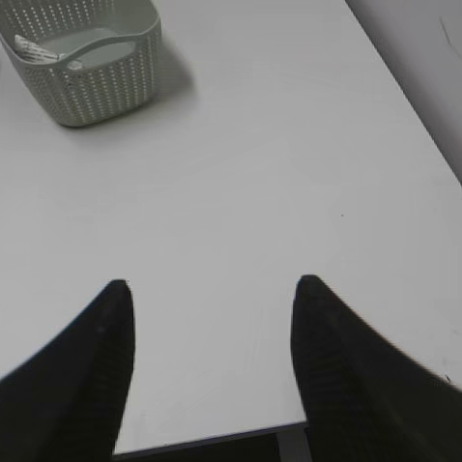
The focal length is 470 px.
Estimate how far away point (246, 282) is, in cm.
38.0
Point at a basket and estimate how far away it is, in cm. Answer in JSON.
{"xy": [46, 21], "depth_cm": 58.0}
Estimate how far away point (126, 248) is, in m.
0.404
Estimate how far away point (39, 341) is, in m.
0.358
